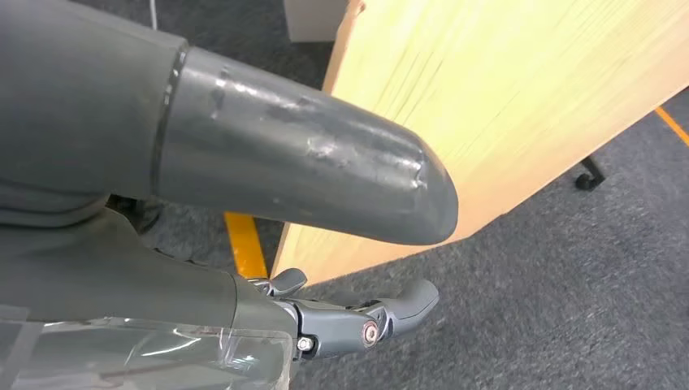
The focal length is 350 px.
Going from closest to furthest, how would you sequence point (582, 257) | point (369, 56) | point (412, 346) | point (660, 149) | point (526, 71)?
point (369, 56)
point (526, 71)
point (412, 346)
point (582, 257)
point (660, 149)

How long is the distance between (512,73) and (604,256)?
1051 millimetres

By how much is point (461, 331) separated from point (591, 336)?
0.422 metres

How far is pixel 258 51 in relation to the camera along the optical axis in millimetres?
1061

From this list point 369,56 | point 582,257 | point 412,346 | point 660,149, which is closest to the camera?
point 369,56

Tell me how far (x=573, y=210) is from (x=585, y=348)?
43.8 centimetres

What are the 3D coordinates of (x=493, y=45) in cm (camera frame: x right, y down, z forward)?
(12.9, -13.2, 29.8)

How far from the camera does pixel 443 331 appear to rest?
0.822 m

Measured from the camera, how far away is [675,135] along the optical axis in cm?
159.9

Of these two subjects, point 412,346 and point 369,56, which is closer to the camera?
point 369,56

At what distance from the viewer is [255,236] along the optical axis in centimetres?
79.9

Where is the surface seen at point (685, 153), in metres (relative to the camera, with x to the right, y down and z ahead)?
(1.535, -0.209, 1.557)

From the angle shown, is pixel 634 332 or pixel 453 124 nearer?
pixel 453 124

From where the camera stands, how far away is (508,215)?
3.449 feet

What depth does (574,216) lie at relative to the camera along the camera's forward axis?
1141 millimetres

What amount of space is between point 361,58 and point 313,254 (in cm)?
39.1

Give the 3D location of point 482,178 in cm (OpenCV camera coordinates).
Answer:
(23.8, -3.7, 59.9)

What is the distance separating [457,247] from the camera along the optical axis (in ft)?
3.093

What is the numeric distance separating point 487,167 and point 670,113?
1.737 metres

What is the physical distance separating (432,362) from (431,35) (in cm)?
72.8

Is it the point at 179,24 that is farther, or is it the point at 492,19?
the point at 179,24

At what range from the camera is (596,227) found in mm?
1150

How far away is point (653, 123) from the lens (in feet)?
5.210
